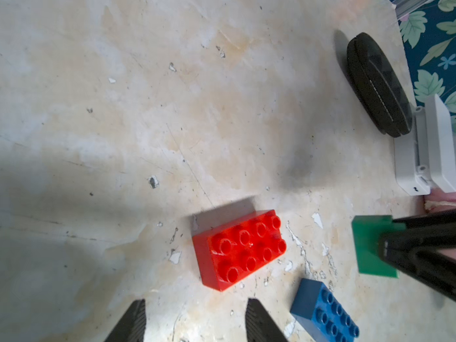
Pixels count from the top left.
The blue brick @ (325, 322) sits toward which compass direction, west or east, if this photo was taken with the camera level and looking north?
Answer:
east
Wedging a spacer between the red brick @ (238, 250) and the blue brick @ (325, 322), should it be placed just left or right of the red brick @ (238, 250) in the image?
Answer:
right
